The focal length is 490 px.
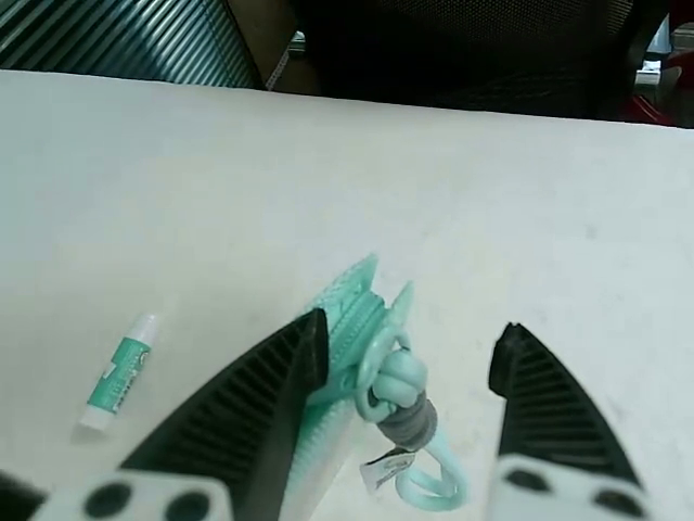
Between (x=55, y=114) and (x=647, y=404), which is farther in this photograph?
(x=55, y=114)

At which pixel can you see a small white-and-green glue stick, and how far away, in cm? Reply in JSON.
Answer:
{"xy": [118, 369], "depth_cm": 30.2}

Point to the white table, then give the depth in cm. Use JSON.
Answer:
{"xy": [162, 163], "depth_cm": 36.2}

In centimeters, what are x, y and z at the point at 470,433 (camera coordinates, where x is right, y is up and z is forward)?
(6.9, -9.6, 26.4)

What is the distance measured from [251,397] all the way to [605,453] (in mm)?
64

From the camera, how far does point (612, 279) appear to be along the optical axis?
0.286 m

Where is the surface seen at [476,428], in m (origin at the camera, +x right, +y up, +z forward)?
(0.073, -0.094, 0.265)

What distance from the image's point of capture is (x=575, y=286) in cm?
28.7

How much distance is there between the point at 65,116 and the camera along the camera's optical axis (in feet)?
1.295

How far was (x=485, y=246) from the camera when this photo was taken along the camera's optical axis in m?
0.302

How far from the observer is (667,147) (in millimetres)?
311

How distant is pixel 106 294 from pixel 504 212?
264 mm

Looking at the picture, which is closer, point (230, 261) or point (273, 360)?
point (273, 360)

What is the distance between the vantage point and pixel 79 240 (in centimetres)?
34.7

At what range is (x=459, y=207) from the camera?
315 millimetres

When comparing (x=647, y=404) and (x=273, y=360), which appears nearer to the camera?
(x=273, y=360)

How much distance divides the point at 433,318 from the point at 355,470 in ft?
0.310

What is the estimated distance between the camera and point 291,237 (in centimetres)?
32.4

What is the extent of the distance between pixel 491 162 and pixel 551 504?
0.902 feet
